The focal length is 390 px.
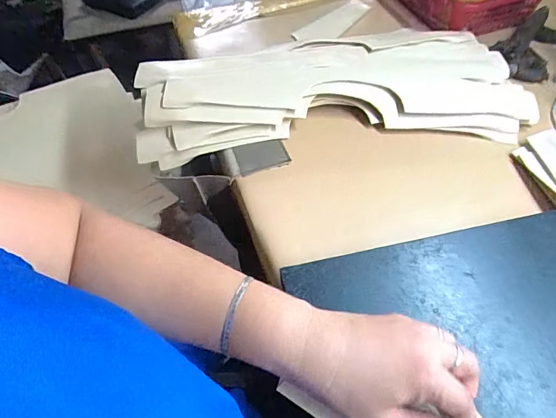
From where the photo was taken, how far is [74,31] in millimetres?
1233

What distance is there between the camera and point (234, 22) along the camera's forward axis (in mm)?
639

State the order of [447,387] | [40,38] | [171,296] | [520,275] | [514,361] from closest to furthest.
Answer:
1. [447,387]
2. [171,296]
3. [514,361]
4. [520,275]
5. [40,38]

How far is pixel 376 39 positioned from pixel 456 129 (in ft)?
0.636

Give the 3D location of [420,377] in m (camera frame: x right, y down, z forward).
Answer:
(0.087, 0.102, 0.233)

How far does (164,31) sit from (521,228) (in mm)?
1239

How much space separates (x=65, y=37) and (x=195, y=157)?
3.607 ft

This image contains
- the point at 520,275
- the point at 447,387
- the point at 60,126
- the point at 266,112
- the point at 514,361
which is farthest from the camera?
the point at 60,126

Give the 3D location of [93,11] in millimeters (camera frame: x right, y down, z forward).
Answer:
(-585, -627, 1225)

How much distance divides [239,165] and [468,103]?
29.4 centimetres

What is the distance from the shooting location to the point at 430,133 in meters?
0.481

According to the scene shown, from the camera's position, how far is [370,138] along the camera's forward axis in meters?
0.483

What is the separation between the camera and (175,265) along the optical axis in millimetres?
279

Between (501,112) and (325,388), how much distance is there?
406mm

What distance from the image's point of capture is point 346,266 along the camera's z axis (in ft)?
1.154

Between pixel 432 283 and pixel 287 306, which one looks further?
pixel 432 283

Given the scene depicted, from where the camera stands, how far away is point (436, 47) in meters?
0.542

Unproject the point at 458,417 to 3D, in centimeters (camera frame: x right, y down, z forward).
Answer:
(11.8, 13.5, 25.1)

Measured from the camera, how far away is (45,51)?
4.162 ft

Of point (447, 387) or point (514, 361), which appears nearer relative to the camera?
point (447, 387)

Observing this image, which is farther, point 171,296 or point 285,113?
point 285,113

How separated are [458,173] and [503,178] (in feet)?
0.157

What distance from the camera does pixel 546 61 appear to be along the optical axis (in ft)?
1.792
